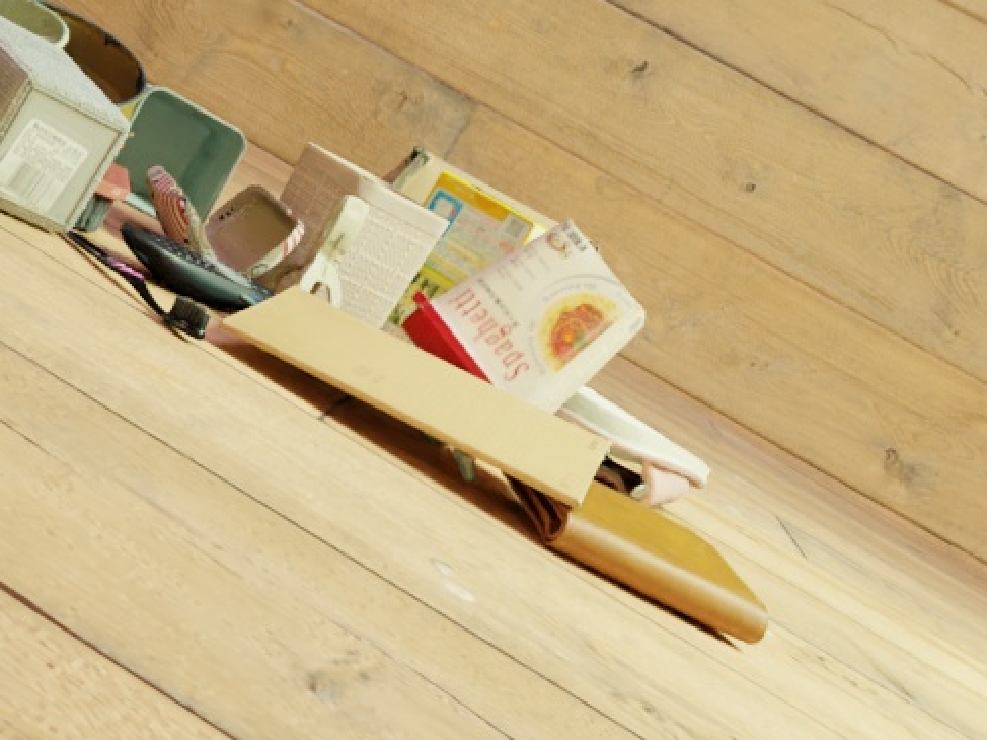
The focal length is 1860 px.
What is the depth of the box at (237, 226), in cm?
125.6
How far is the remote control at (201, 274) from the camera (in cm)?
112.4
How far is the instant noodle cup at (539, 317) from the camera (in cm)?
116.9
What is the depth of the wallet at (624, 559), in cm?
101.2
